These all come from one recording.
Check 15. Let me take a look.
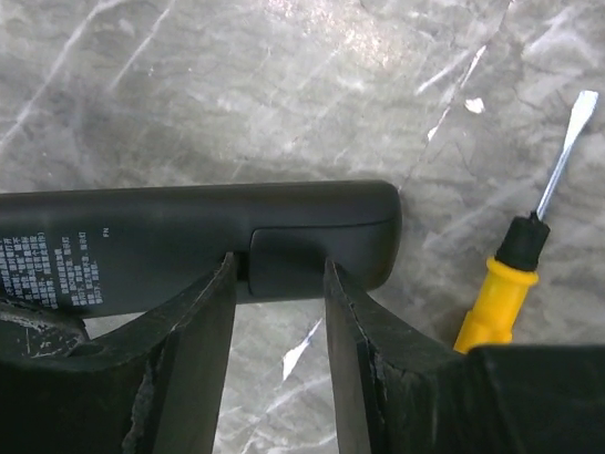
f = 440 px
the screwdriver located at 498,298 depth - 16.9 centimeters.
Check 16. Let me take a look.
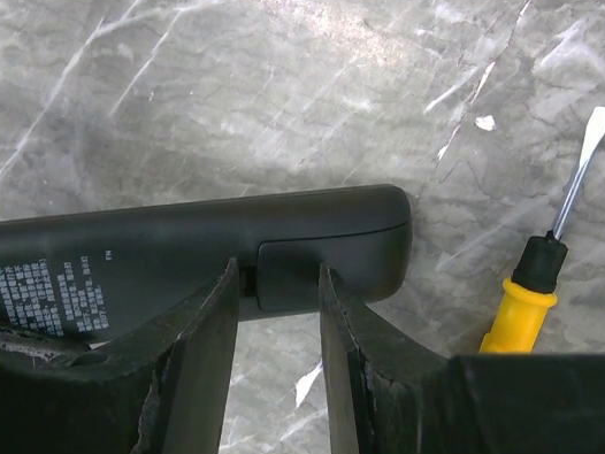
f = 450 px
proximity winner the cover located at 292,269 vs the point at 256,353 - The cover located at 292,269.
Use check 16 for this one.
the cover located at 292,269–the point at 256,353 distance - 8.2 centimeters.
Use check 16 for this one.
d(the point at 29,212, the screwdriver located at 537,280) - 24.1 centimeters.
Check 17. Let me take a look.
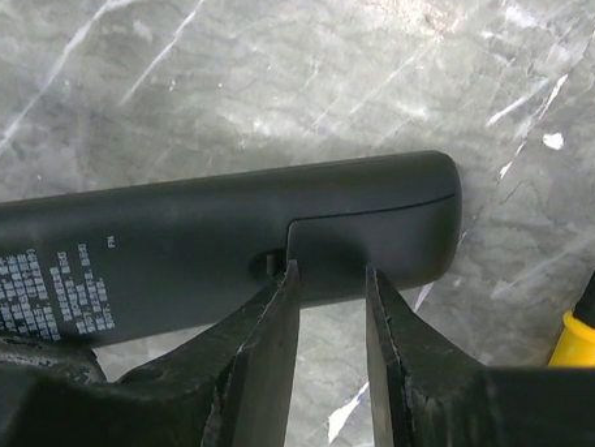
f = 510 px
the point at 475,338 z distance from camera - 19.1 centimeters.
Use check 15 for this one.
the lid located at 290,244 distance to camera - 15.2 centimeters.
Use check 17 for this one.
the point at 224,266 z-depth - 14.8 centimeters.
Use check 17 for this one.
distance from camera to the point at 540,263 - 17.7 centimeters.
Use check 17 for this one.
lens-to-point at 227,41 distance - 19.4 centimeters.
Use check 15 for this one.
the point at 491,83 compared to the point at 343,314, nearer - The point at 343,314.
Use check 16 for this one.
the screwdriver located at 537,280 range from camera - 16.5 centimeters.
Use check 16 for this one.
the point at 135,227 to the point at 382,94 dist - 10.6 centimeters.
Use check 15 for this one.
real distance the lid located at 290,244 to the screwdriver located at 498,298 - 8.4 centimeters.
